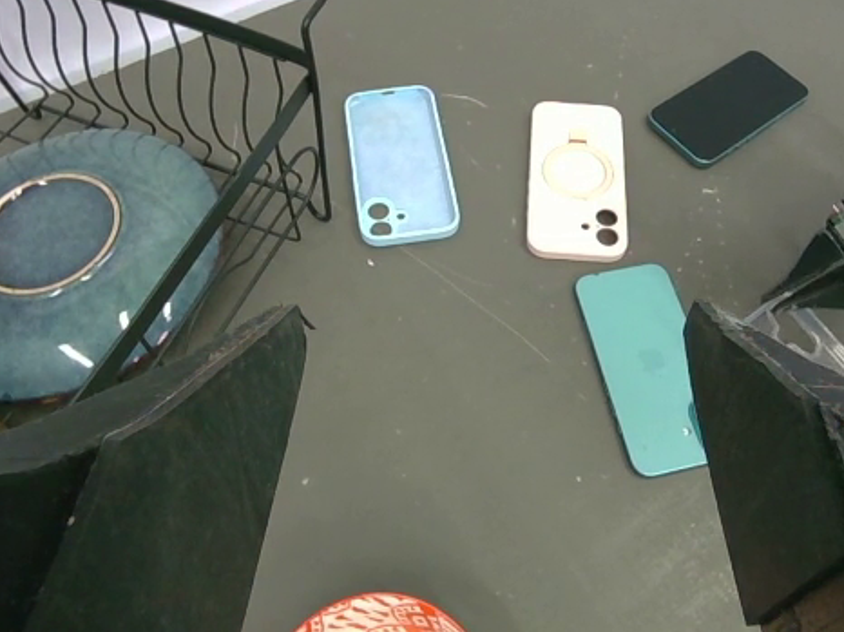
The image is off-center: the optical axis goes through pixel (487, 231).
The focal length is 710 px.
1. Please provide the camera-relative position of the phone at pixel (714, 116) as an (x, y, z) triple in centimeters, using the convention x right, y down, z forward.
(19.5, -9.8, 60.6)
